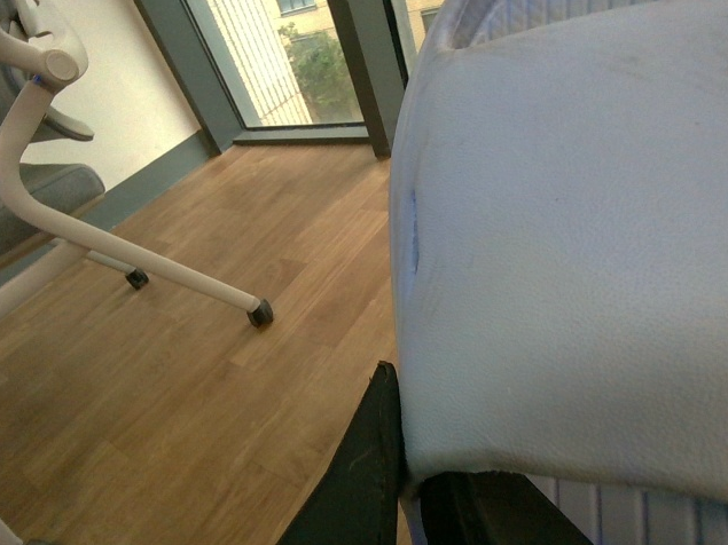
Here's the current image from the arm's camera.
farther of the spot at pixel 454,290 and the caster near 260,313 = The caster near 260,313.
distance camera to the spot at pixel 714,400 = 0.057m.
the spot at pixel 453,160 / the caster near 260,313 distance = 0.908m.
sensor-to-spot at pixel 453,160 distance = 0.087m.
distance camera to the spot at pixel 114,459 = 0.817m.
